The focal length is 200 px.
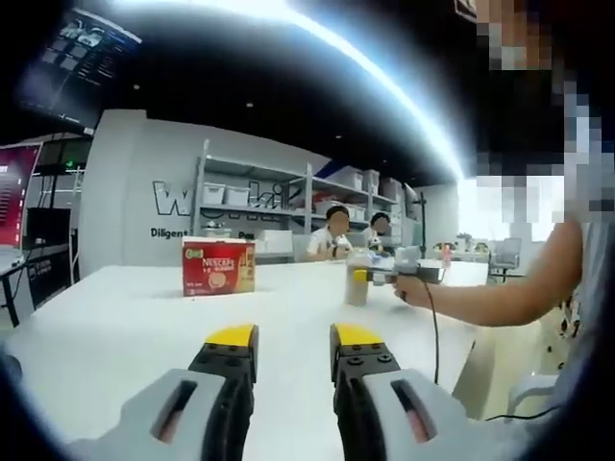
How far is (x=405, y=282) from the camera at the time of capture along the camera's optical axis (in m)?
0.48

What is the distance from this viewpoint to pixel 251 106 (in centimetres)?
221.1

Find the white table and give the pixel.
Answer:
(125, 317)

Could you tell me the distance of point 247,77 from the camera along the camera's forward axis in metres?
1.73

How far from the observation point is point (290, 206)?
332.7 centimetres

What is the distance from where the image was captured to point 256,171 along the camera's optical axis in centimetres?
259.3

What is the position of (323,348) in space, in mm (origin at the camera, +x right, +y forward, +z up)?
(39, 319, -205)

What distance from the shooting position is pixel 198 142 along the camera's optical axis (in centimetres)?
242.7

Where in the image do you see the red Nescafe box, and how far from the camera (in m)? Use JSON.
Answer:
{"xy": [218, 266], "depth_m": 0.594}

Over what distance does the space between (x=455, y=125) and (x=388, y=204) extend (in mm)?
2541

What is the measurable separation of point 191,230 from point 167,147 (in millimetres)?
1230

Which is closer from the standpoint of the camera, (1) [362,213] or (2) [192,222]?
(2) [192,222]

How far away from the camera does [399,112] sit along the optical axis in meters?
2.33

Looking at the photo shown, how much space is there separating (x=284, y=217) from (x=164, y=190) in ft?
6.26

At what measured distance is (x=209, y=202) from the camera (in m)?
2.10

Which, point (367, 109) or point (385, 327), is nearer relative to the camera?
point (385, 327)

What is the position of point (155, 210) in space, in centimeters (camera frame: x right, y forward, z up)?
(-189.3, 213.0, 28.5)

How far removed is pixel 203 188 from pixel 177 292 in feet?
5.79

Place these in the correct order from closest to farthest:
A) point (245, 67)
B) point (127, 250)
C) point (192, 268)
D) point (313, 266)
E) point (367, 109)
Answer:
point (192, 268) → point (313, 266) → point (245, 67) → point (127, 250) → point (367, 109)
